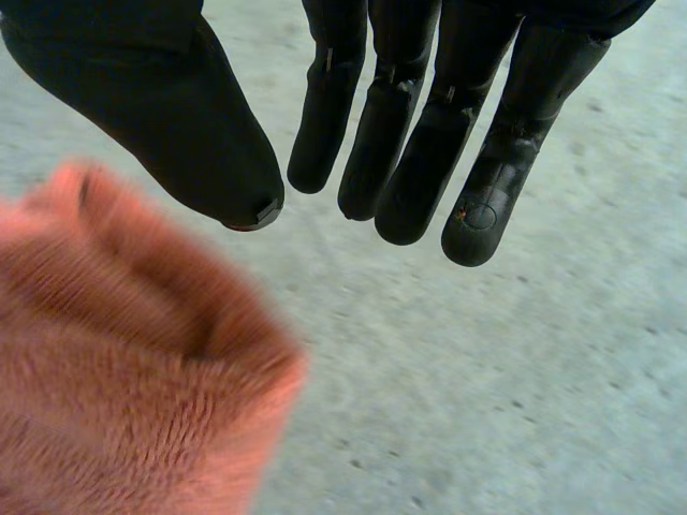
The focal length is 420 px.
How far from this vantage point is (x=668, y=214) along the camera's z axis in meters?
0.46

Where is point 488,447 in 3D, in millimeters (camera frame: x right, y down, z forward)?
(155, 201, 436)

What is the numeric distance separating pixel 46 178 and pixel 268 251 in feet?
0.85

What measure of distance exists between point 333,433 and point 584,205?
36.8 centimetres

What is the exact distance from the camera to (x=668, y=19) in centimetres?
49.1

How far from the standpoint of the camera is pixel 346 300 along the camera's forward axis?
1.478ft

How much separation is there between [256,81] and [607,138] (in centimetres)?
40.2

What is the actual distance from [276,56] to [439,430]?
1.466 ft

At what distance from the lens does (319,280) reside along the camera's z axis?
452mm

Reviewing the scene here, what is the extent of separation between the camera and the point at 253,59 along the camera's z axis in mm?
479

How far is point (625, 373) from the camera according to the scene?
0.45m

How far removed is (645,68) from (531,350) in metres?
0.35

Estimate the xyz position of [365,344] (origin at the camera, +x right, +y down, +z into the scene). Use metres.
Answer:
(0.027, 0.096, 0.446)

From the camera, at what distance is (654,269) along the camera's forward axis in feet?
1.50

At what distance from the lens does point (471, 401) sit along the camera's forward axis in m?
0.44

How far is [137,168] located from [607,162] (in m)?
0.52

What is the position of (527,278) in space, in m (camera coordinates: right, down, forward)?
(0.203, 0.026, 0.455)

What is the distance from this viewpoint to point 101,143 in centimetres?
46.6
